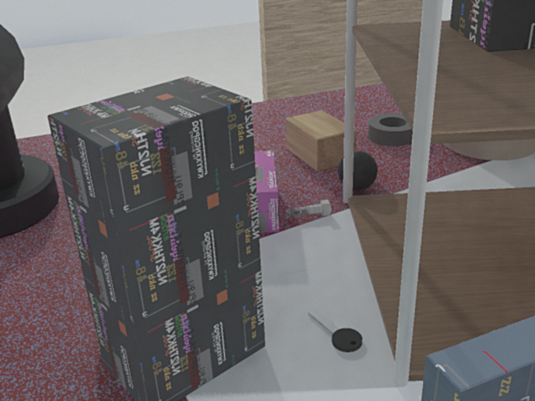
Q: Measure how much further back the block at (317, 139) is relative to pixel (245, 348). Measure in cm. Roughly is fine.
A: Roughly 23 cm.
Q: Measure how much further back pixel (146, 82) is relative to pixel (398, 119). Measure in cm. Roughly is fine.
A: Roughly 291 cm.
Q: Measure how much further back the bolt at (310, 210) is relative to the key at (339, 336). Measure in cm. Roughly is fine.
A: Roughly 14 cm.
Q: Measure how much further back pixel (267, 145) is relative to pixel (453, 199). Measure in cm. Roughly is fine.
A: Roughly 15 cm.
